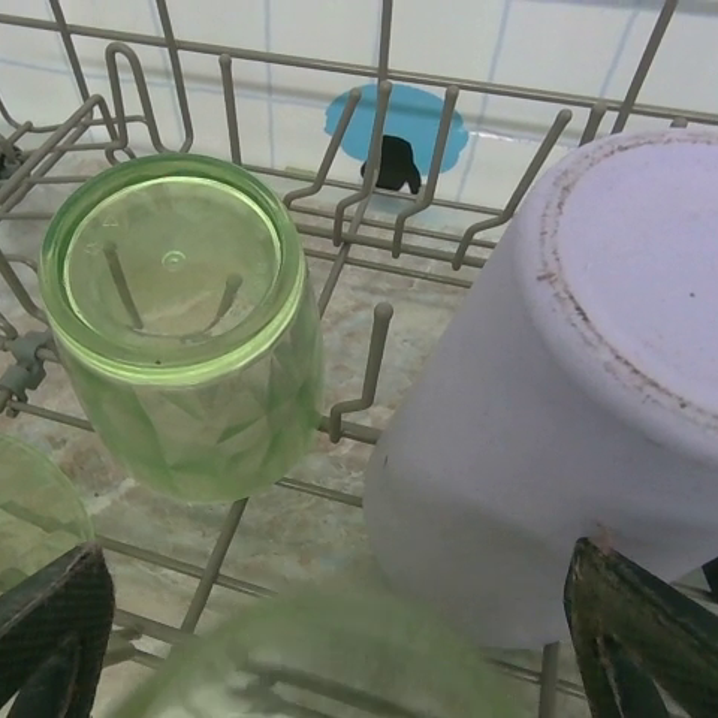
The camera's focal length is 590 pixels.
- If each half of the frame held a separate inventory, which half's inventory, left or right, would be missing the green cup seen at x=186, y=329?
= right
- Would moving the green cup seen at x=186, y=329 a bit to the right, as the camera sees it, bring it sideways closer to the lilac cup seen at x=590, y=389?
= yes
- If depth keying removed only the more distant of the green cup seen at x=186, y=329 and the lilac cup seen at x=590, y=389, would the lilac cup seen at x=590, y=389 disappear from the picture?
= no
